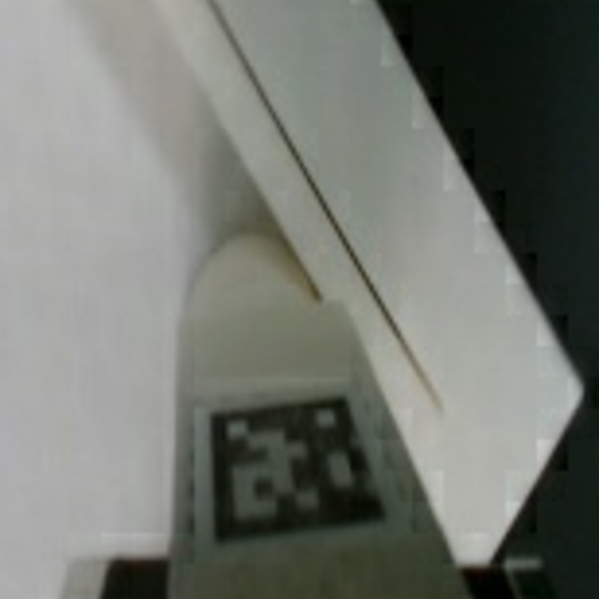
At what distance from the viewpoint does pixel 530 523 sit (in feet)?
0.52

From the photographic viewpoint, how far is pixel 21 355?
0.13 m

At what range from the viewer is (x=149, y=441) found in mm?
140

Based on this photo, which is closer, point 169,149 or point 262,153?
point 262,153

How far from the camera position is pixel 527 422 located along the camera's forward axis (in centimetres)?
12.2

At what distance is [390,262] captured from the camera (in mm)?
114

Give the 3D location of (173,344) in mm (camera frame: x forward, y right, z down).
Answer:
(137, -29, 6)

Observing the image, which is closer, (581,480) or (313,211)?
(313,211)

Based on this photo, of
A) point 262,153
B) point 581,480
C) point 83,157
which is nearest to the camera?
point 262,153

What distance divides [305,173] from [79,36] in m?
0.05

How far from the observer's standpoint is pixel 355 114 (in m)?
0.11

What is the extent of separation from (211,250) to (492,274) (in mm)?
58

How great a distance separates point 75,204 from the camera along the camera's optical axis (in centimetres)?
13.0

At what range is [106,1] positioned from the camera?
12.5cm

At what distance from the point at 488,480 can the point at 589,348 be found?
0.05 meters

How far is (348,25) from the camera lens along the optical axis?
0.349 feet

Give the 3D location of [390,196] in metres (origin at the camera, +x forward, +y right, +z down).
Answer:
(0.112, 0.016, -0.011)

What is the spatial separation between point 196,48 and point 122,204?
0.04m

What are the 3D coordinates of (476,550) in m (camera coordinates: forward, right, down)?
(0.124, 0.035, 0.028)

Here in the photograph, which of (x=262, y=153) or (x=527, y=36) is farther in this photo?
(x=527, y=36)

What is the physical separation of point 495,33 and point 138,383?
0.300ft

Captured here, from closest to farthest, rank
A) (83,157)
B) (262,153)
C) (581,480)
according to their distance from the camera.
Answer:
(262,153), (83,157), (581,480)

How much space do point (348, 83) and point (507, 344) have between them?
42 mm
